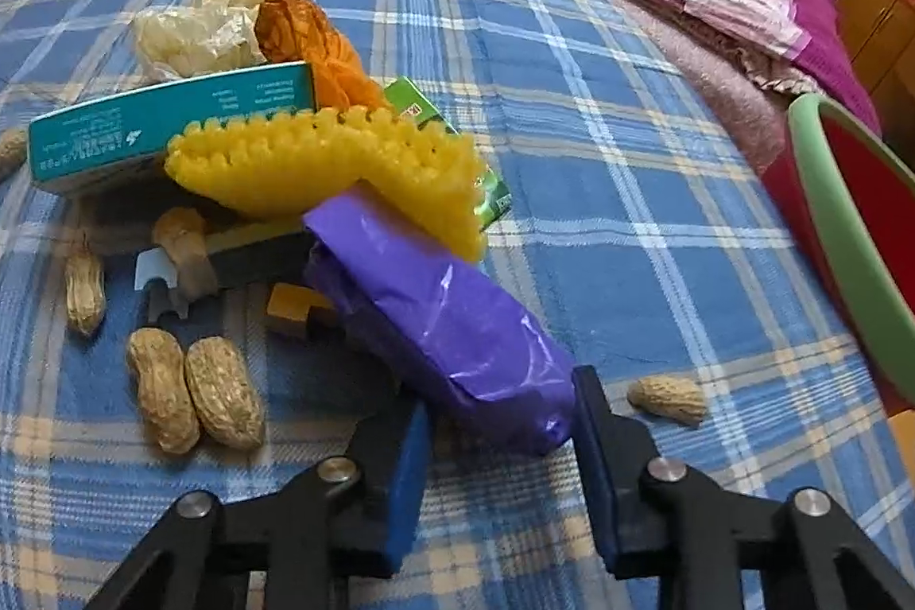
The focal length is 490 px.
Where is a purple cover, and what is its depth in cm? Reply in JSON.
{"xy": [424, 309], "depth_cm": 9.8}
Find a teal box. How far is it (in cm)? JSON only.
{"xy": [110, 141], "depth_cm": 9.4}
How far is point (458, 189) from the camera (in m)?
0.105
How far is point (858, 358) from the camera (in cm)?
19.7
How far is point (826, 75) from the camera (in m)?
0.552
